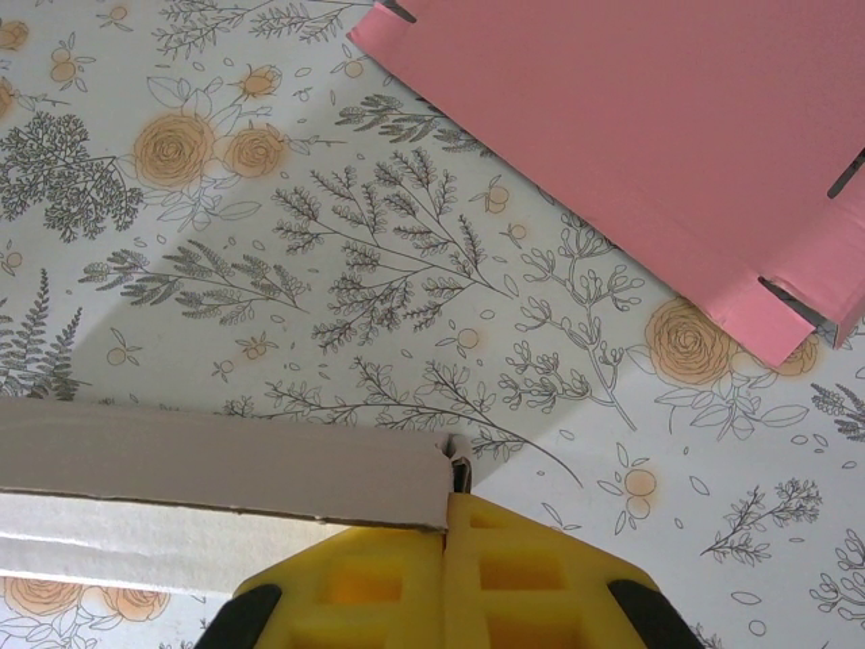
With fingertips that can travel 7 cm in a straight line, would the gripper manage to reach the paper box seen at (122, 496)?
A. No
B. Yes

B

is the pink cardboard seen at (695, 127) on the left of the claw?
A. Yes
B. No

B

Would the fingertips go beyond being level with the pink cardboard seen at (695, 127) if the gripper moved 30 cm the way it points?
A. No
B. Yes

B

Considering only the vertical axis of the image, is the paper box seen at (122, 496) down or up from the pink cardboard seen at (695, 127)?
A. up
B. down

B

